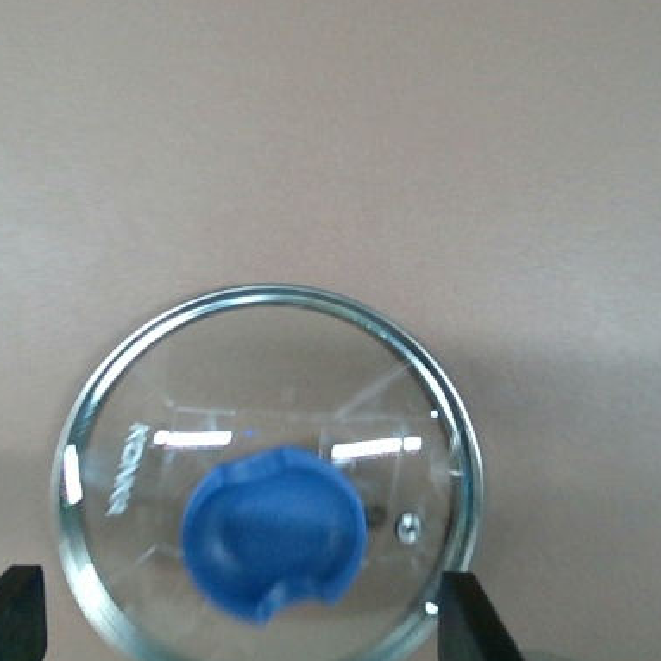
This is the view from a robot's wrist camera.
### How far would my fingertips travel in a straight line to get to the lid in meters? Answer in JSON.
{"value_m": 0.062}

